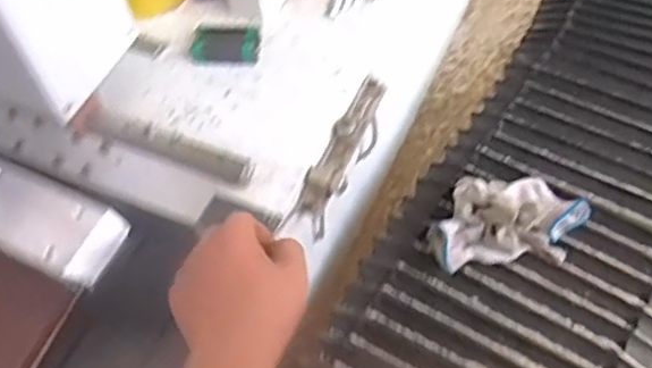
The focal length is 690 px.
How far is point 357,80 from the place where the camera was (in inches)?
32.44

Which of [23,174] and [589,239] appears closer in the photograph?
[23,174]

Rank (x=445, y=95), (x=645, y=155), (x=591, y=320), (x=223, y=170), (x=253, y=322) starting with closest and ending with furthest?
(x=253, y=322)
(x=223, y=170)
(x=591, y=320)
(x=645, y=155)
(x=445, y=95)

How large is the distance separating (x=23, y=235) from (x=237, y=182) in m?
0.22

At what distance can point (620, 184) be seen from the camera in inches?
34.94

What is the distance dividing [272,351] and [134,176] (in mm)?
301

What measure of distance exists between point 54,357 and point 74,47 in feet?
1.07

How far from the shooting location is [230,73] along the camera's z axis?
82.5cm

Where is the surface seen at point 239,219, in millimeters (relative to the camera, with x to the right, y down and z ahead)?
(-66, 27, 532)

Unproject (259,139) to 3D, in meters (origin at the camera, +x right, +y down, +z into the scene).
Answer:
(-0.075, -0.050, 0.775)

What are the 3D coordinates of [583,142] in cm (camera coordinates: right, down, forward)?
(34.3, -5.5, 93.4)

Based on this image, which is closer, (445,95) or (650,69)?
(650,69)

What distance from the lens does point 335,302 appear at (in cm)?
83.5

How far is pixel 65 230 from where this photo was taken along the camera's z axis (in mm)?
587

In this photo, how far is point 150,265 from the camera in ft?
2.17

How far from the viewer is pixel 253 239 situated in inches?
20.03

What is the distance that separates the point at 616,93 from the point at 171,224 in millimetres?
642

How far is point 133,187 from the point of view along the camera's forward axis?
67.7 cm

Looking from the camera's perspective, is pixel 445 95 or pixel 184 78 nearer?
pixel 184 78

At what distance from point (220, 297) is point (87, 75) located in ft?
1.30

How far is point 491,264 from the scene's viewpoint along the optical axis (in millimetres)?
834

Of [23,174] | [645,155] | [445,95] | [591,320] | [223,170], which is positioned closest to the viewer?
[23,174]

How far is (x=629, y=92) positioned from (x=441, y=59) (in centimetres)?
37.5
